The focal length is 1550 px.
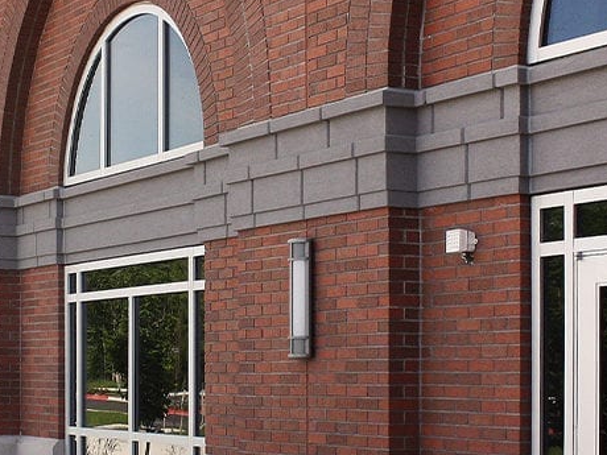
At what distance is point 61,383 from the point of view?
14163mm

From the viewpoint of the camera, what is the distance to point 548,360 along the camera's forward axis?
873 cm

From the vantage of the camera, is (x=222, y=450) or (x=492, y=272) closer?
(x=492, y=272)

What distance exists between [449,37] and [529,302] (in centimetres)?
172

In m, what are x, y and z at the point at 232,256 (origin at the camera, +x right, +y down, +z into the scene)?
(-0.50, 0.21, 10.99)

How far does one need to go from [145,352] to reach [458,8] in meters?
4.93

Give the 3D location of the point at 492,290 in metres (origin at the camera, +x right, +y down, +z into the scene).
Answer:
(1.07, 0.36, 8.97)

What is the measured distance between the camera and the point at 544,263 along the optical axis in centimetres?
879

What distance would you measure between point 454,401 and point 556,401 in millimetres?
737

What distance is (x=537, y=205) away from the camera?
8.81 meters

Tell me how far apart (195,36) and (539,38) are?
12.4ft

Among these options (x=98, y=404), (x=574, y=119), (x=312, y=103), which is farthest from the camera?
(x=98, y=404)

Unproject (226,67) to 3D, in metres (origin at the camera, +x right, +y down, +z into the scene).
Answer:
(-0.58, -1.19, 11.51)

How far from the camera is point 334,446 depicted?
32.1ft

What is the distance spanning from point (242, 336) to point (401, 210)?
1.91m

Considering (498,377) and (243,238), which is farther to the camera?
(243,238)

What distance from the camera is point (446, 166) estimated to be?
30.5 ft

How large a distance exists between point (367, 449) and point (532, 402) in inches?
46.7

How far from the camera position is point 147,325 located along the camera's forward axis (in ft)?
42.6

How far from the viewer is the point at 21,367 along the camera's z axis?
1493cm

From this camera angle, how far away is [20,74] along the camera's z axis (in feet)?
48.9

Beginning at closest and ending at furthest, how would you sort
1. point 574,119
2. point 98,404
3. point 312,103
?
point 574,119 → point 312,103 → point 98,404

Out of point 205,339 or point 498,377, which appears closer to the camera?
point 498,377
